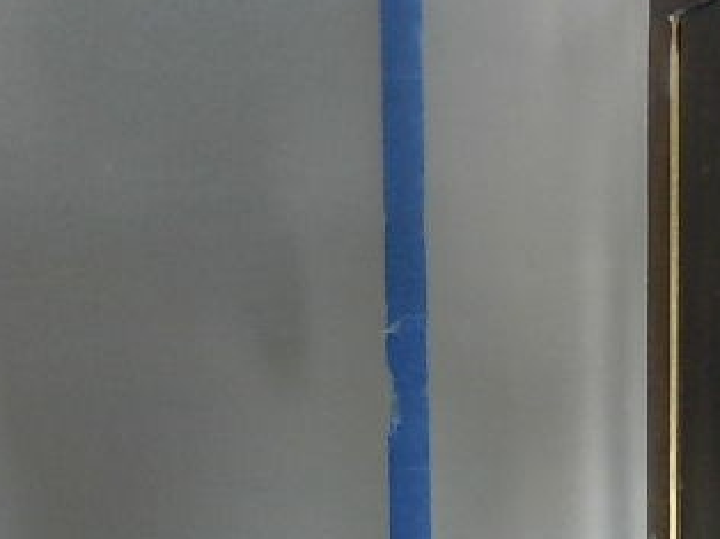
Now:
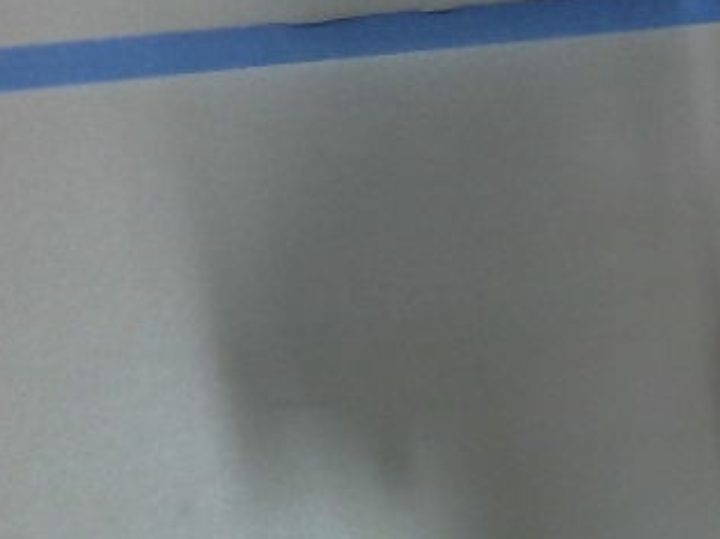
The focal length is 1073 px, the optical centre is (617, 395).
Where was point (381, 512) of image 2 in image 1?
out of view
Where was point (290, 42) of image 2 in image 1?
out of view
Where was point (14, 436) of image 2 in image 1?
out of view
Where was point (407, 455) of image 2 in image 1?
out of view
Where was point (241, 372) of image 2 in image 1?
out of view
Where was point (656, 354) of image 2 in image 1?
[159, 295]
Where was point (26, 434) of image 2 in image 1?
out of view
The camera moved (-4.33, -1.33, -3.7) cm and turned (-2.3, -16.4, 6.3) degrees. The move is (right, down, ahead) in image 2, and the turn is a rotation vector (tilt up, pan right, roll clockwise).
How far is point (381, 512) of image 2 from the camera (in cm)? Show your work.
Same point in image 1: out of view, so can't triangulate
Depth by eye ≈ 28.1 cm
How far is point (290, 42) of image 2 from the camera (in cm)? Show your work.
Same point in image 1: out of view, so can't triangulate
Depth by eye ≈ 26.1 cm
